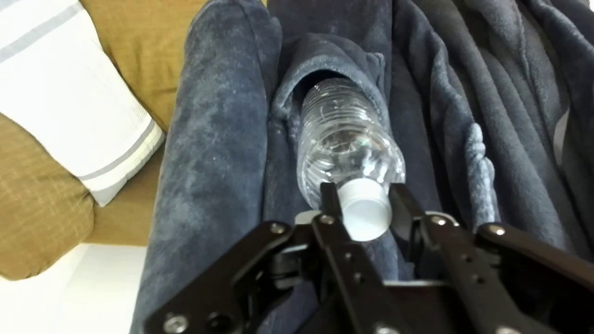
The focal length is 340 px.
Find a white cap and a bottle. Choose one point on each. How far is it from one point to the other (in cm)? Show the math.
White cap: at (365, 207), depth ≈ 15.9 cm
Bottle: at (349, 154), depth ≈ 19.0 cm
Difference in the image plane ≈ 2.6 cm
Depth difference = 19.0 - 15.9 = 3.1 cm
Distance = √(difference in the image plane² + depth difference²) = √(2.6² + 3.1²) = 4.0 cm
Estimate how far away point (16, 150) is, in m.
0.863
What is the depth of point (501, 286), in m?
0.086
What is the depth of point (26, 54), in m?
0.761
